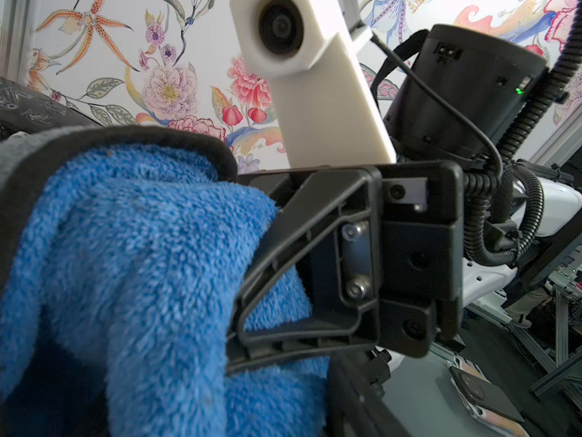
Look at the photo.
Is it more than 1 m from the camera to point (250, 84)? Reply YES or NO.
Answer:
NO
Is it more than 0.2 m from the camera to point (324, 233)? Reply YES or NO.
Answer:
NO
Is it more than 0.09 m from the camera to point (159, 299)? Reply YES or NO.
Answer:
NO
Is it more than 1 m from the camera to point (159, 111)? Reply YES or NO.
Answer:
NO
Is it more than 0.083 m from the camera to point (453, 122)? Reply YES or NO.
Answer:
YES
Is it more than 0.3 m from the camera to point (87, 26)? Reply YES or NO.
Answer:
YES
